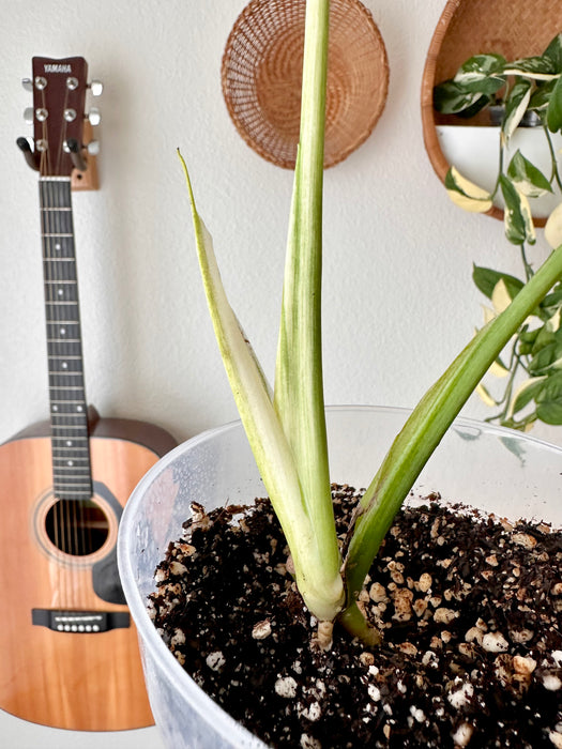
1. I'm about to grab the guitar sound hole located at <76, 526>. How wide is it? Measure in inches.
4.0 in or so.
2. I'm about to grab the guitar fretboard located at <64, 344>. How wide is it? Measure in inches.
1.9 in or so.
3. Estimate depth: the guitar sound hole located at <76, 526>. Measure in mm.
Roughly 1401 mm from the viewpoint.
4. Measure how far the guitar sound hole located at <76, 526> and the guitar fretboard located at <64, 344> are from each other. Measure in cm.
My estimate is 30.0 cm.
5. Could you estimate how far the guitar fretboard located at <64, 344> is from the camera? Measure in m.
About 1.330 m from the camera.
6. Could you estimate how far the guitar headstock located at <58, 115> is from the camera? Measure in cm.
Close to 125.5 cm.
